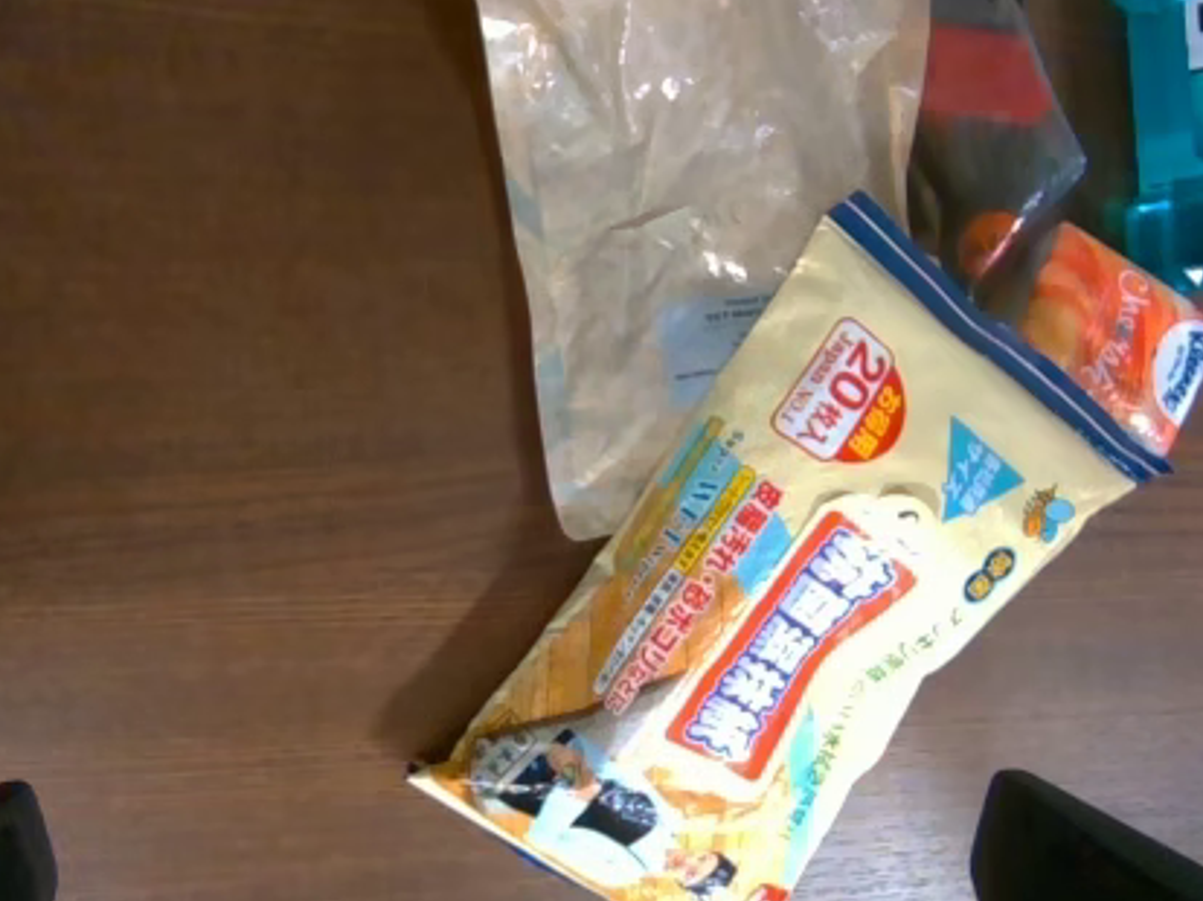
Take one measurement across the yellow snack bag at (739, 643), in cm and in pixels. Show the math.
Actual size ≈ 21.3 cm
Opposite edges: (549, 867), (1006, 332)
Apparent size = √((1006 - 549)² + (867 - 332)²) = 704 px
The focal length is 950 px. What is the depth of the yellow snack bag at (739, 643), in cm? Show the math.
Distance = focal length × actual size / apparent size = 950 × 21.3 / 704 = 28.7 cm
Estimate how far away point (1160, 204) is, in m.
0.319
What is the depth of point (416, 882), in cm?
31.5
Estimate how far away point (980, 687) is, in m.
0.346
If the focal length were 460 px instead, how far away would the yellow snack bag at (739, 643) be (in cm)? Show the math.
Distance = focal length × actual size / apparent size = 460 × 21.3 / 704 = 13.9 cm
